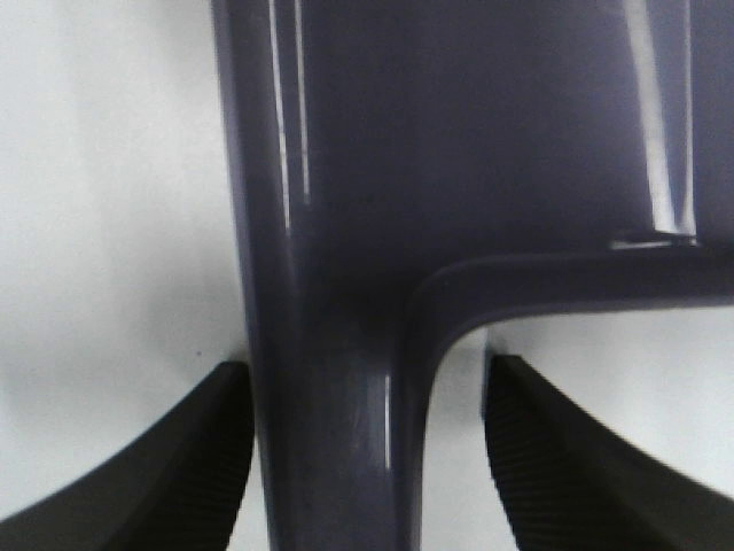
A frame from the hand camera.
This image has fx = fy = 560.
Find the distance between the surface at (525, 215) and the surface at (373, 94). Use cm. 4.1 cm
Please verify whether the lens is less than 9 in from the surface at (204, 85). Yes
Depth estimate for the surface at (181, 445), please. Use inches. I'd say 3.3 in.
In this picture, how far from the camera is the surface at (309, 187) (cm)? Somewhere near 11.5 cm.
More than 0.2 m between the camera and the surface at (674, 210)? No
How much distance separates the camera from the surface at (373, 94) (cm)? I'd estimate 11.1 cm.
